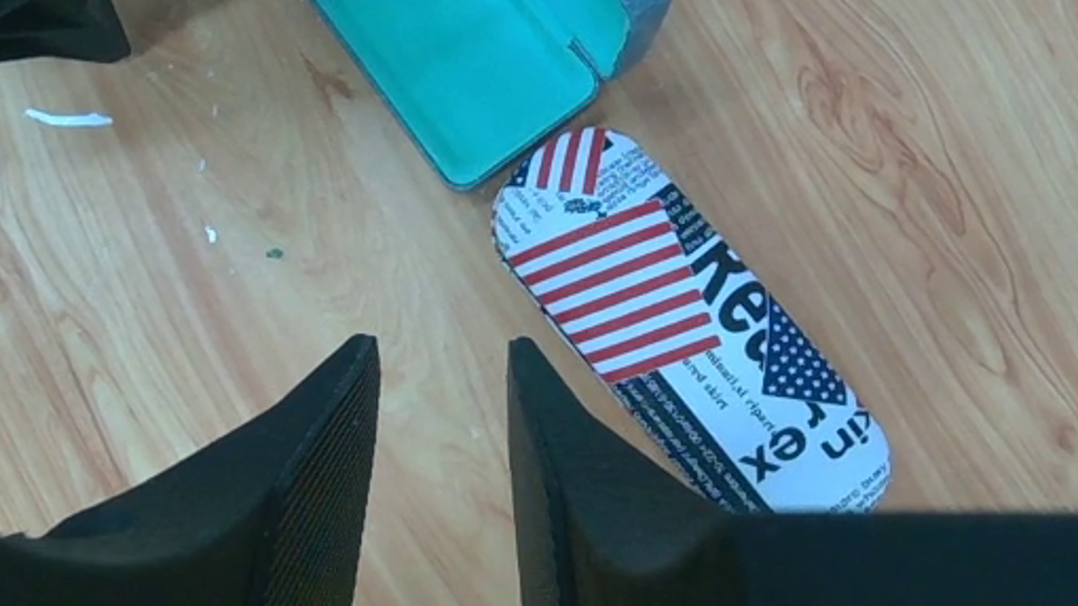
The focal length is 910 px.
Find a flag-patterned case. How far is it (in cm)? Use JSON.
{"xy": [637, 277], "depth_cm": 29.4}
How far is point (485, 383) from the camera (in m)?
0.33
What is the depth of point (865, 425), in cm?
28.8
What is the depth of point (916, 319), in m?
0.33
